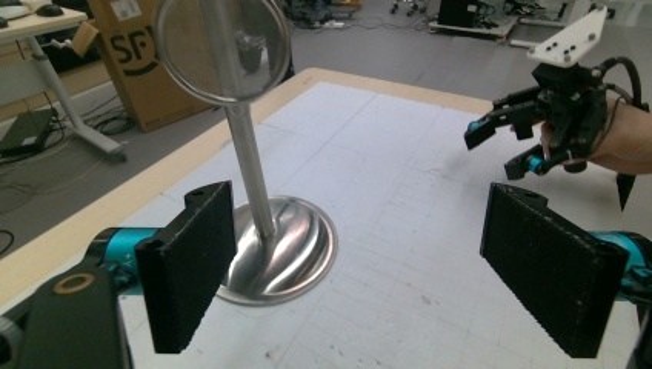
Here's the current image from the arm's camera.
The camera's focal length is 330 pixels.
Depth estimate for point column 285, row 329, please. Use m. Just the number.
0.29
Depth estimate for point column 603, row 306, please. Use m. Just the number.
0.06
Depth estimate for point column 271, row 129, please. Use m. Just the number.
0.54
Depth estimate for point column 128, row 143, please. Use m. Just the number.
1.67
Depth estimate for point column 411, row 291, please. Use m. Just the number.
0.31
